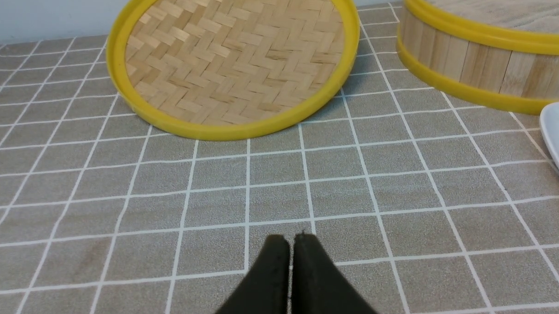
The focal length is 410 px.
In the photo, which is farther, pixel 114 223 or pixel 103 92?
pixel 103 92

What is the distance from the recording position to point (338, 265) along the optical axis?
0.27 metres

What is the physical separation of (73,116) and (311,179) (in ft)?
0.83

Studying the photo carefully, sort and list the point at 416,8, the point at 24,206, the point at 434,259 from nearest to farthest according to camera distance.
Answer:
1. the point at 434,259
2. the point at 24,206
3. the point at 416,8

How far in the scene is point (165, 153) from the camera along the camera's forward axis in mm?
366

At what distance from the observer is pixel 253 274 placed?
0.297ft

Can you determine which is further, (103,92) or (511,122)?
(103,92)

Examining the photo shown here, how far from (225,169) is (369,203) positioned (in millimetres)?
120

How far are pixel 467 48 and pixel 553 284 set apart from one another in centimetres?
21.0

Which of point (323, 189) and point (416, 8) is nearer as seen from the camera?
point (323, 189)

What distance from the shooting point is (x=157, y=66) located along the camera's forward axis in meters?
0.42

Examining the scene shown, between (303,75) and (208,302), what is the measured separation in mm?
232

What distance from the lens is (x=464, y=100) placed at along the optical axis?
39.5 centimetres

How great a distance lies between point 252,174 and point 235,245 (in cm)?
7.1

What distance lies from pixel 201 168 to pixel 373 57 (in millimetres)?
240

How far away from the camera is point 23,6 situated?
1.769 ft

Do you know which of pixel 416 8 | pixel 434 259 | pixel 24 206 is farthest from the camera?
pixel 416 8

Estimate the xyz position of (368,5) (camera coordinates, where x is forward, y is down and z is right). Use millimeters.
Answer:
(570, -207, 121)

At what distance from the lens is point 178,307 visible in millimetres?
254

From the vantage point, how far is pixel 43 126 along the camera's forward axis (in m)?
0.41

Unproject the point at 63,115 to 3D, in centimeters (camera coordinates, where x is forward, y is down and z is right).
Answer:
(42.1, -4.2, -21.6)

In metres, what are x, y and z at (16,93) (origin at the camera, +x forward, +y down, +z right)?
(0.460, -0.070, -0.287)

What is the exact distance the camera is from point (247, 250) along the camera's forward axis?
28.2cm
